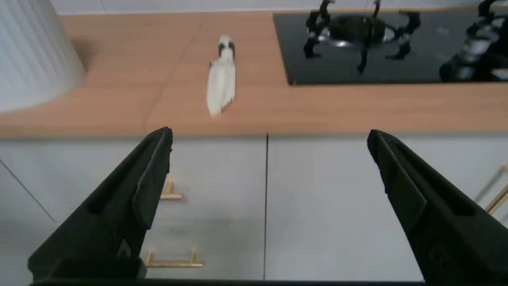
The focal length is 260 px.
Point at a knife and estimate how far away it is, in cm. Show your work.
Location: (221, 75)
Edge pixels: (208, 75), (235, 75)
Apparent size = 235 - 208 = 27 px
True size ≈ 4.2 cm
Distance from the camera = focal length × true size / apparent size = 260 × 4.2 / 27 = 40.4 cm
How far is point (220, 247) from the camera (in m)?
0.575
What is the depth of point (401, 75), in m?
0.419
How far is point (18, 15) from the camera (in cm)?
31.4
